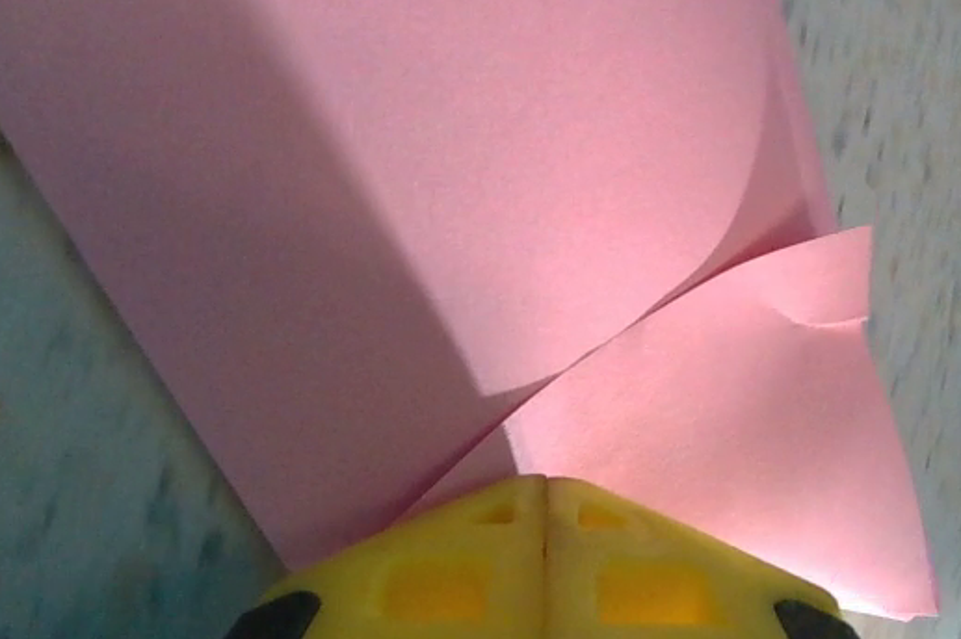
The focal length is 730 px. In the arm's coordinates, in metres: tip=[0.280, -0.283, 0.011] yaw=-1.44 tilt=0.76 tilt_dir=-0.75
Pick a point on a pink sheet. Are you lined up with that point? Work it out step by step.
Pink sheet: at (387, 103)
Going straight down, the gripper lands at: (531, 515)
Error right in the picture ≈ -0.019 m
Error up in the picture ≈ 0.052 m
Picture right, in the arm's axes = (cos(yaw), sin(yaw)) = (cos(-1.44), sin(-1.44)) = (0.130, -0.991)
Picture up, in the arm's axes = (-sin(yaw), cos(yaw)) = (0.991, 0.130)
Move = error right × picture right + error up × picture up = -0.019 × (0.130, -0.991) + 0.052 × (0.991, 0.130) = (0.049, 0.026) m
New position = tip + move = (0.280, -0.283) + (0.049, 0.026) = (0.329, -0.257) m
Length of the move = √(0.049² + 0.026²) = 0.055 m
Lined up (within 0.02 m)? 0.055 ≥ 0.02, so no
